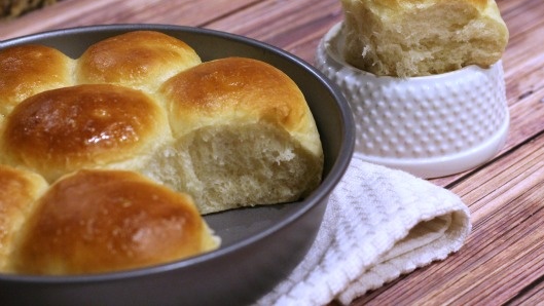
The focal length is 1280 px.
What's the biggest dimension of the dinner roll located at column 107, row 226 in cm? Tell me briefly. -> Somewhere around 7.0 centimeters.
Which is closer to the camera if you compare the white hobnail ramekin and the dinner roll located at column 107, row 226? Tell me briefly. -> The dinner roll is closest.
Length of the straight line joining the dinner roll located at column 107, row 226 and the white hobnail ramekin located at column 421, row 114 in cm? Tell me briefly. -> ~18.6 centimeters
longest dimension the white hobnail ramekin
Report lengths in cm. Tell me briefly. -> Around 9.7 centimeters long.
